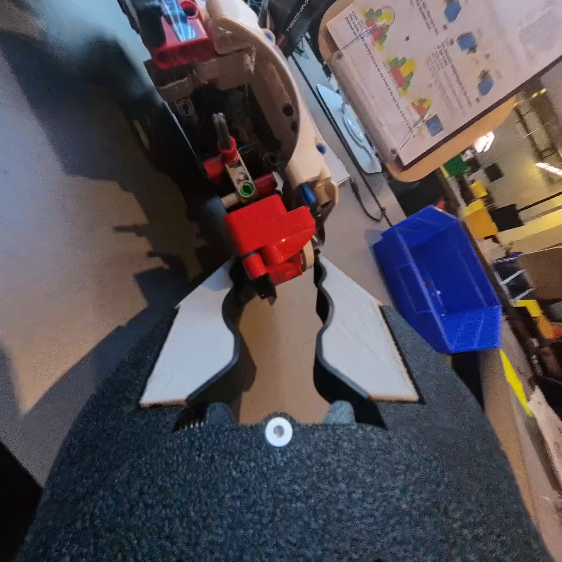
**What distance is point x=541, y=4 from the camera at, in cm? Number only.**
40.2

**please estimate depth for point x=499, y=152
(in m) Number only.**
4.779

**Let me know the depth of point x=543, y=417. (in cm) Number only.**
34.4

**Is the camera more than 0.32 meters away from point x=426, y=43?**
Yes.

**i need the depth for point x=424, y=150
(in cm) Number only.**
45.3

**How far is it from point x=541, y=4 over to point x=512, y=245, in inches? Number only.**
234.6

